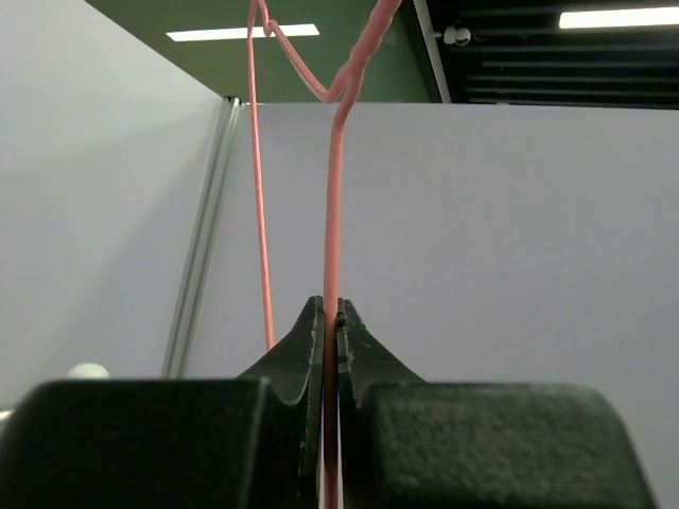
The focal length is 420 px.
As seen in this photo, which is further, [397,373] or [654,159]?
[654,159]

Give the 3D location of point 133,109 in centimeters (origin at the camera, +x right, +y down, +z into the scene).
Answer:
(-32.4, -23.2, 63.8)

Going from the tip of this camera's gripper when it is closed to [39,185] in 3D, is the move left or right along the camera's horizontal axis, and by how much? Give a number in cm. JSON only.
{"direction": "left", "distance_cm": 37.5}

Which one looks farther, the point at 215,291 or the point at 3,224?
the point at 215,291

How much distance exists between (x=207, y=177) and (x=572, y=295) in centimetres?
67.4

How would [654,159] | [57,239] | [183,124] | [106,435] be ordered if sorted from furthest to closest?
[183,124] → [654,159] → [57,239] → [106,435]

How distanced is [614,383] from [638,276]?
152 millimetres

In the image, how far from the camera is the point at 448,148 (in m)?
0.710

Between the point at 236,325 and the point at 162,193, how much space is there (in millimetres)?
264

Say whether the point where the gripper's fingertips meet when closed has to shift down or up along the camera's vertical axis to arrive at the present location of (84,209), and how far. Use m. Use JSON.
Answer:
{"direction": "up", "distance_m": 0.088}

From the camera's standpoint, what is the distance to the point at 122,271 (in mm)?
647

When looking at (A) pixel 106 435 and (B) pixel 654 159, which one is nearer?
(A) pixel 106 435

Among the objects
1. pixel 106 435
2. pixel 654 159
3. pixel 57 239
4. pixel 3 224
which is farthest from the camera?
pixel 654 159

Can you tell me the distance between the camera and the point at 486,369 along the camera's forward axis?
0.599m

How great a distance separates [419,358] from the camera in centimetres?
62.8

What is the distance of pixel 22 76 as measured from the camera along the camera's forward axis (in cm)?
48.0

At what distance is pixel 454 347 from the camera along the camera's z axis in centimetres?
61.6

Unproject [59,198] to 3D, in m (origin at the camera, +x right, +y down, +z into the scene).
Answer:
(-0.369, -0.078, 0.537)

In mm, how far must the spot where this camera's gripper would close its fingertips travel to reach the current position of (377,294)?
533

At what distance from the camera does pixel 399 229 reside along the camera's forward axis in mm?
698

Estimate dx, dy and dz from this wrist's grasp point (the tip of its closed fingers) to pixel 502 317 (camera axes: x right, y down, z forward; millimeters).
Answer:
(241, 69, 462)

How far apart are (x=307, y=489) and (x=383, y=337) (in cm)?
60.0

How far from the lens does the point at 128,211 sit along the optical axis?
0.649 m

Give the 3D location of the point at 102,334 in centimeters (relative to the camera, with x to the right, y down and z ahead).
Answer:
(-36.1, 11.5, 61.9)

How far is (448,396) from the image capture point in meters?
0.034

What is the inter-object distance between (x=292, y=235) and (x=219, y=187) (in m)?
0.198

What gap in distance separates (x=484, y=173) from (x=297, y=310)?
385 millimetres
